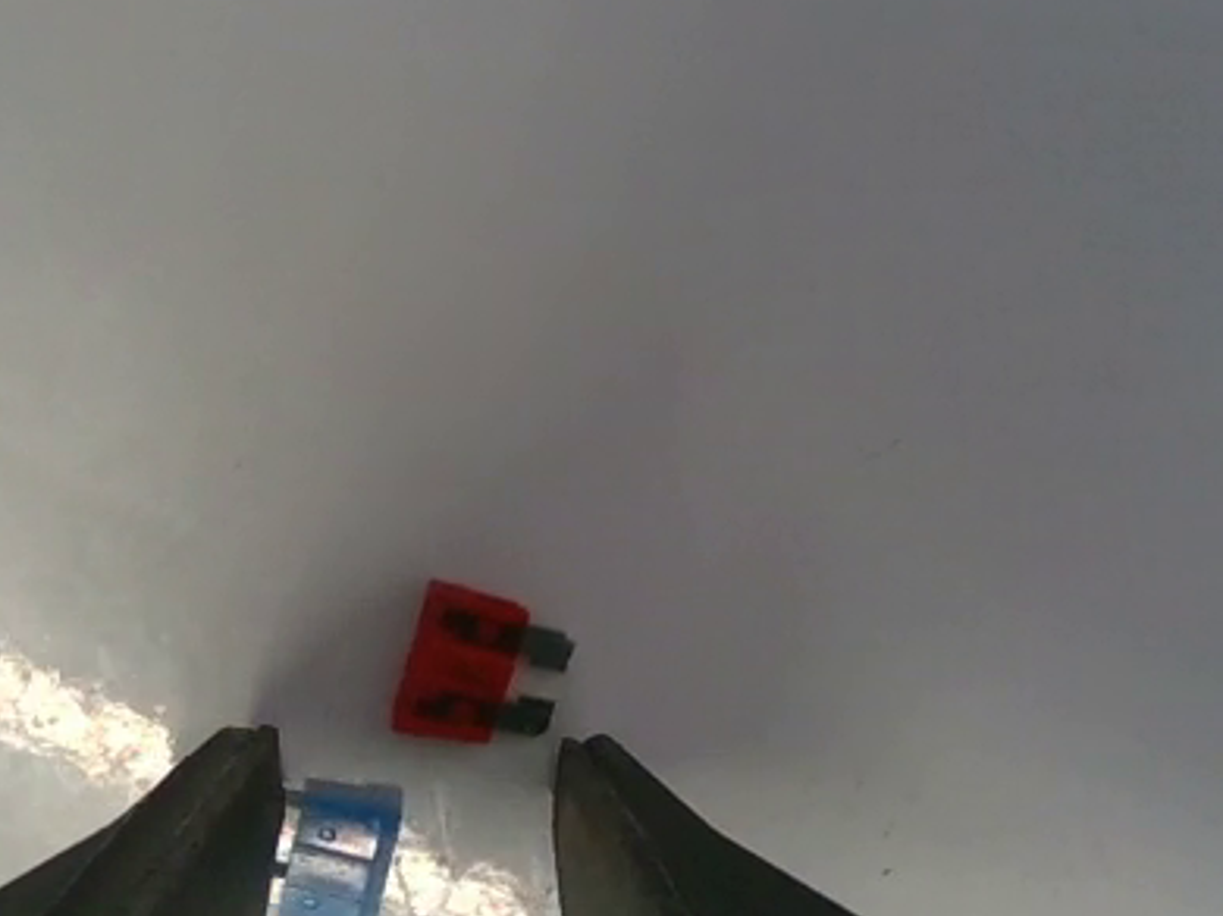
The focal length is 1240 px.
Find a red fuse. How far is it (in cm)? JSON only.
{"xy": [475, 635], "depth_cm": 14.7}
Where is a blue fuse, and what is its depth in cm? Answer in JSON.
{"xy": [349, 823], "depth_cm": 15.6}
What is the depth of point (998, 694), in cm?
15.3
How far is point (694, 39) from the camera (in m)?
0.13
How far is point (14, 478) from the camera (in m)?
0.14
